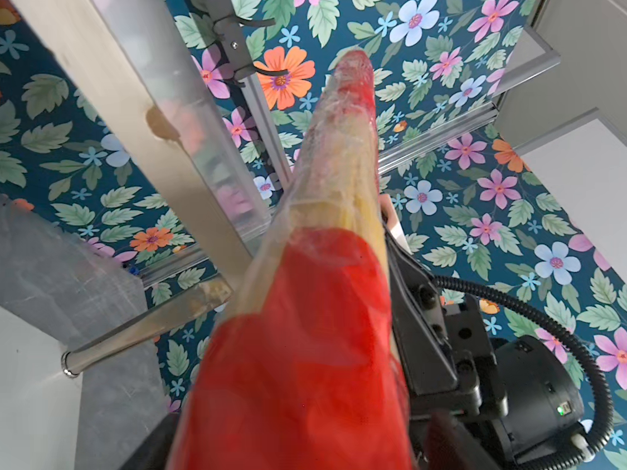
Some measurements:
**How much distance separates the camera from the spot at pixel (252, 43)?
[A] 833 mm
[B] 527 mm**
B

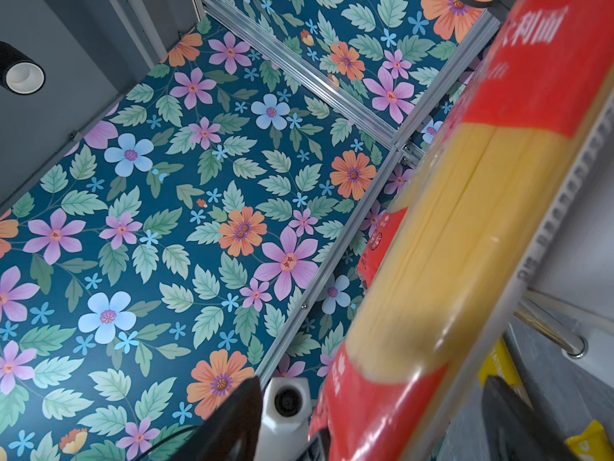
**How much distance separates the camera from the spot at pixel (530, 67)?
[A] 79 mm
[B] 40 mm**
A

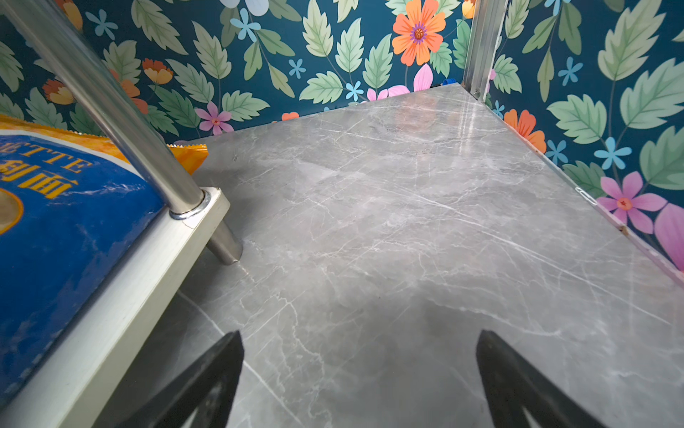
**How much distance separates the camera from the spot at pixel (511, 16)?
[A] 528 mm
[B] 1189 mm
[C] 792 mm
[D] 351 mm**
D

